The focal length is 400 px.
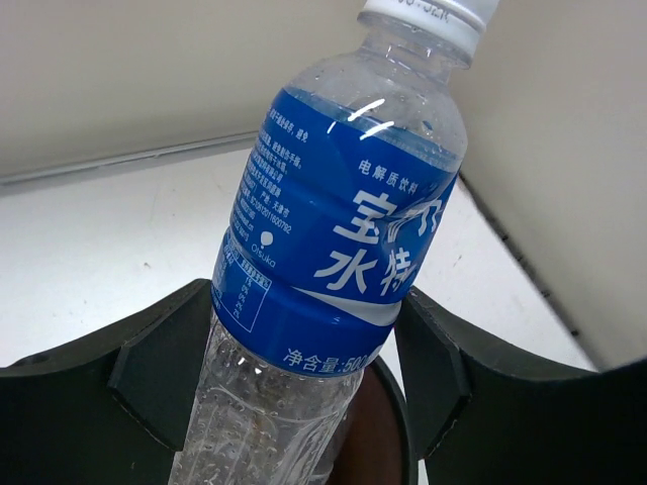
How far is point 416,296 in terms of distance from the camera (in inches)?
4.87

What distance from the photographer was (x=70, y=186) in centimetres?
58.5

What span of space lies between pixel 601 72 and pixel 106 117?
2.424 ft

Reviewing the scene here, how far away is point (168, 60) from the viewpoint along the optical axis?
0.54 meters

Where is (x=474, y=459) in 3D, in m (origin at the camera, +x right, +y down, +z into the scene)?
(0.030, 0.041, 0.075)

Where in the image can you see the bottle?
(335, 232)

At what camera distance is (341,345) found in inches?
4.39

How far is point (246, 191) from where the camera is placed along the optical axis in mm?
113

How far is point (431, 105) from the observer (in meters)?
0.10

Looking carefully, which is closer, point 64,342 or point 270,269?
point 270,269

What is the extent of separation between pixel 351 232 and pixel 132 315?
62 mm

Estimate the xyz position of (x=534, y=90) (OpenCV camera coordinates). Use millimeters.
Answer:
(384, -274, 691)

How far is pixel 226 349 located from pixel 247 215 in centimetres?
4.6

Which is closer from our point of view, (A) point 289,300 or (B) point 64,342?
(A) point 289,300

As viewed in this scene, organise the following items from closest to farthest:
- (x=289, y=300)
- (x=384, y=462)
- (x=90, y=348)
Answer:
1. (x=90, y=348)
2. (x=289, y=300)
3. (x=384, y=462)

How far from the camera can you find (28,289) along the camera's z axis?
0.50 metres

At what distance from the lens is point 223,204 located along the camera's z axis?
634 mm

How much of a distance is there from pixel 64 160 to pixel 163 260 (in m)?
0.23
